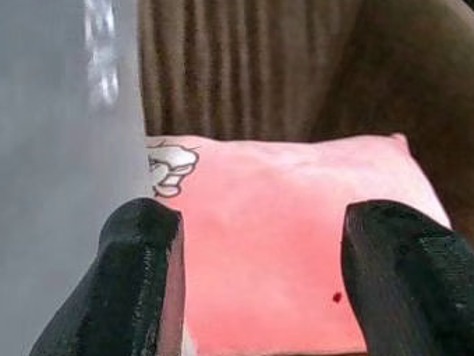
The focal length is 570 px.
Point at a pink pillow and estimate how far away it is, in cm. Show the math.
Position in the image: (264, 205)
Endpoints: (293, 144), (318, 354)
Span in the image = sqrt((318 - 293)**2 + (354 - 144)**2) = 211 px
Actual span ~ 19.1 cm
Depth = focal length * actual span / span in the image = 570 * 19.1 / 211 = 51.6 cm
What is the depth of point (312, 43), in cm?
64.4
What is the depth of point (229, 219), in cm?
47.0
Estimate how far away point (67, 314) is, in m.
0.07
